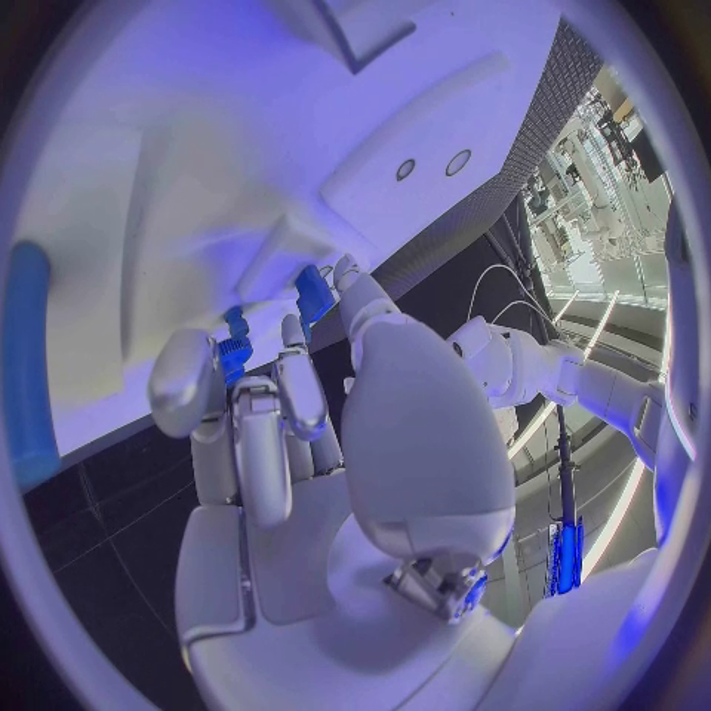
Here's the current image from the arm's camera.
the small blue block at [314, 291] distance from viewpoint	12 centimeters.
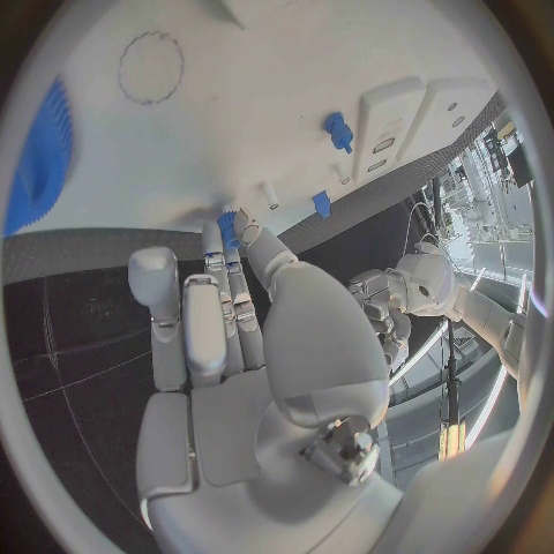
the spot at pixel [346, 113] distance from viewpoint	8 centimeters.
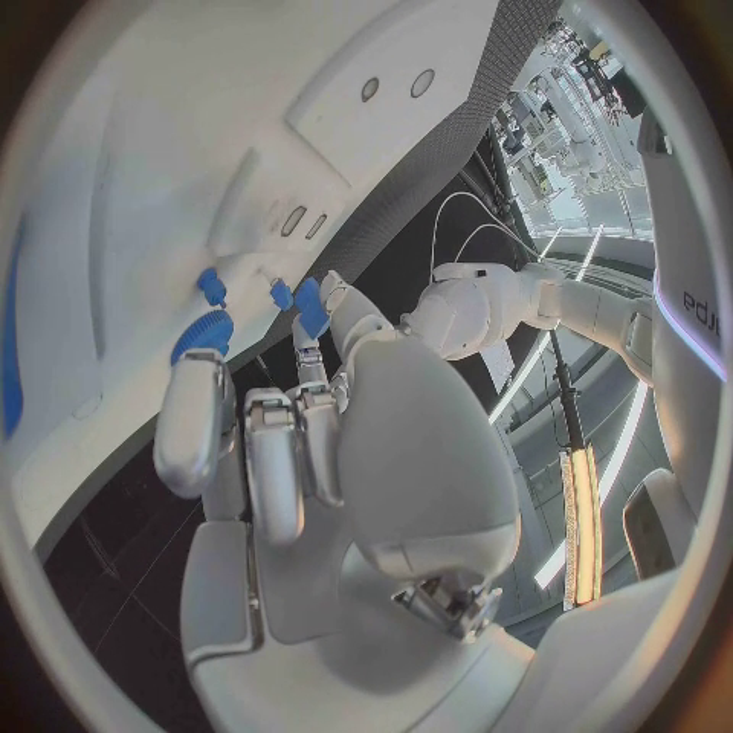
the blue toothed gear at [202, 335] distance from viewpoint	13 centimeters.
